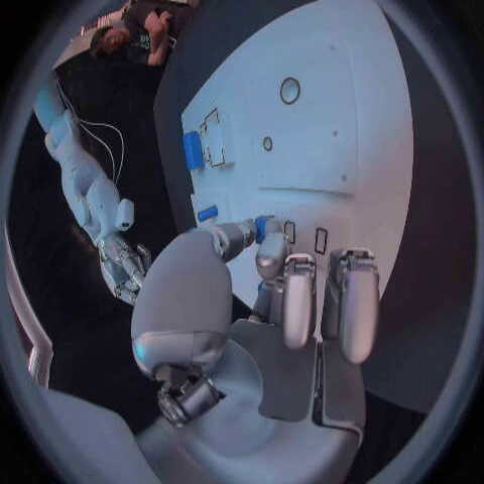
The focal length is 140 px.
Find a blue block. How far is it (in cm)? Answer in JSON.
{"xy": [194, 155], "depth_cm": 22.2}
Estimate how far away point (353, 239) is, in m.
0.106
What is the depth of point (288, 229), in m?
0.158
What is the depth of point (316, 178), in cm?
11.2
